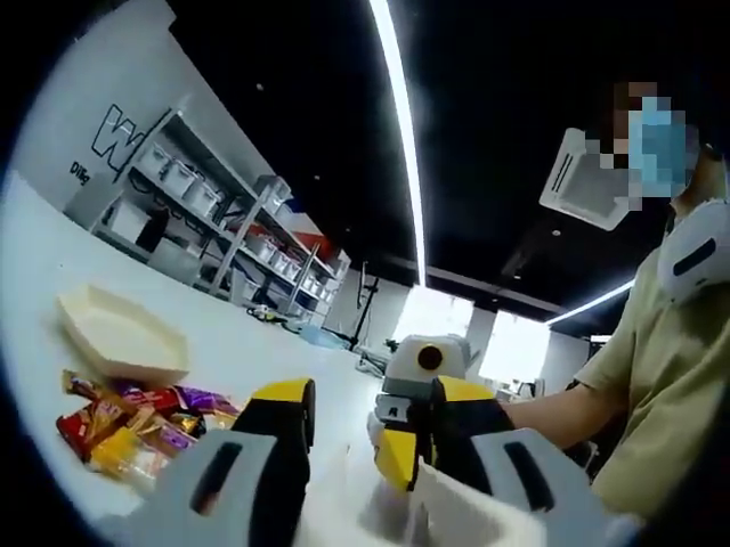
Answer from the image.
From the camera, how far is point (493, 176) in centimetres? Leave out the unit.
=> 207.6
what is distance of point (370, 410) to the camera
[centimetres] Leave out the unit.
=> 46.7
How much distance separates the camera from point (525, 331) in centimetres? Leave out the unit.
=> 472.7
